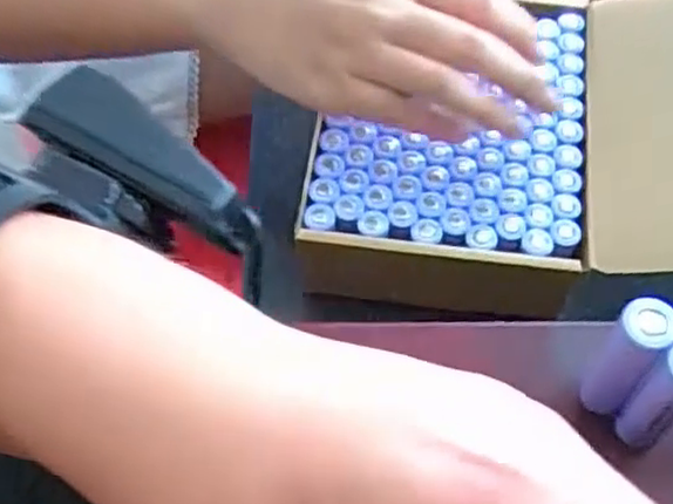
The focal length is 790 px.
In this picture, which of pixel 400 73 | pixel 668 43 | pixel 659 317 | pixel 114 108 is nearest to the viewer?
pixel 659 317

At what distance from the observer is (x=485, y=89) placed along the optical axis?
0.335 metres

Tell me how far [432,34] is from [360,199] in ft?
0.264

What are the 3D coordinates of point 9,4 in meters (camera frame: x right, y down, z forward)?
(-0.153, -0.116, 0.405)

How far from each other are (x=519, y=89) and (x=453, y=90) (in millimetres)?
29

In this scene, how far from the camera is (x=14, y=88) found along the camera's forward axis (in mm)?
412

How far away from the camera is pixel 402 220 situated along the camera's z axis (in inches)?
14.10

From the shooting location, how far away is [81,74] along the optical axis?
0.855 ft

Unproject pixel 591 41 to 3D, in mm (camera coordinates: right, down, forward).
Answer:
(134, -109, 410)

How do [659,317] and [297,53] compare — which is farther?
[297,53]

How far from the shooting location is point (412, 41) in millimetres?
324

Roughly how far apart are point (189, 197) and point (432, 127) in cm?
14.6

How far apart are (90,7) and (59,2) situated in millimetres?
17

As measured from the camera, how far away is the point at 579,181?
1.193ft

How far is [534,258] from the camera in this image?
13.41 inches

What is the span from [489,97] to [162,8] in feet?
0.486

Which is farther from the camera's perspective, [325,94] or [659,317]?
[325,94]

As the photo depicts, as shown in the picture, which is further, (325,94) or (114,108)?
(325,94)

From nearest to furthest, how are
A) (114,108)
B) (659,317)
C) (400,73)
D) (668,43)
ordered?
1. (659,317)
2. (114,108)
3. (400,73)
4. (668,43)

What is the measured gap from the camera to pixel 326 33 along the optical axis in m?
0.328

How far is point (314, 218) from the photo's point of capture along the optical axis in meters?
0.360

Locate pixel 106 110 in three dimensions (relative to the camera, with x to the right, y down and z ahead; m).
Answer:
(-0.066, -0.040, 0.243)

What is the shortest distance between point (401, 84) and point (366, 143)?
0.165 ft
